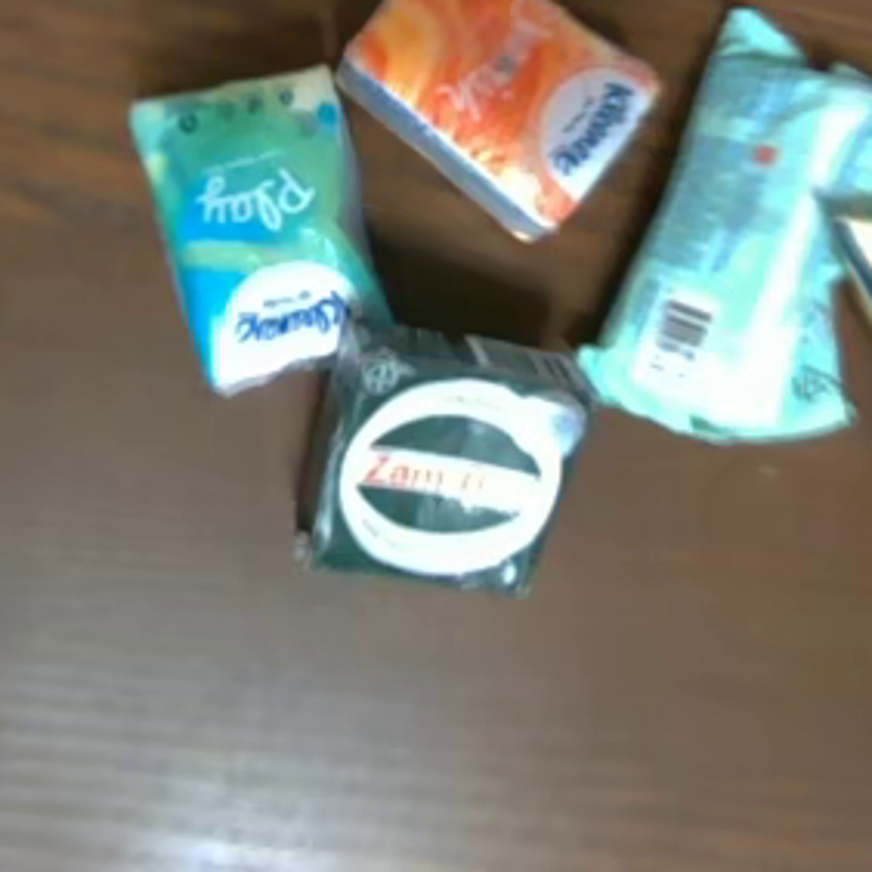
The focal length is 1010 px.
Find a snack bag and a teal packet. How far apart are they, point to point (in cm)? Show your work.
Snack bag: at (490, 81), depth ≈ 26.3 cm
Teal packet: at (805, 146), depth ≈ 27.4 cm
Difference in the image plane ≈ 8.8 cm
Depth difference = 27.4 - 26.3 = 1.1 cm
Straight-line distance = √(difference in the image plane² + depth difference²) = √(8.8² + 1.1²) = 8.9 cm
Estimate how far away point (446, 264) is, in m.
0.29
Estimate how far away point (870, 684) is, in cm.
30.9
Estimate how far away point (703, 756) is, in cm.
30.0
